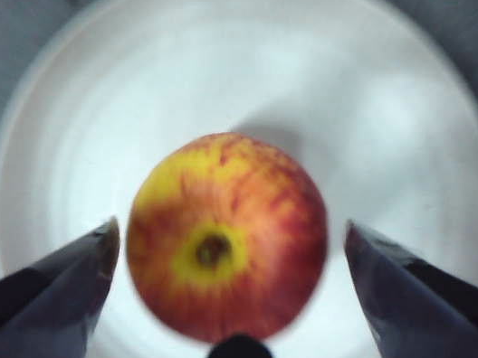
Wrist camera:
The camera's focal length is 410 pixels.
In this camera frame, the fingers aim at the plate at pixel x=300, y=71 once they move up.
Measured left/right from the fingertips, the plate at pixel x=300, y=71 sits 3 cm to the right.
From where the picture was taken, the apple at pixel x=226, y=239 is about 12 cm away.
From the lens, the plate at pixel x=300, y=71 is about 17 cm away.
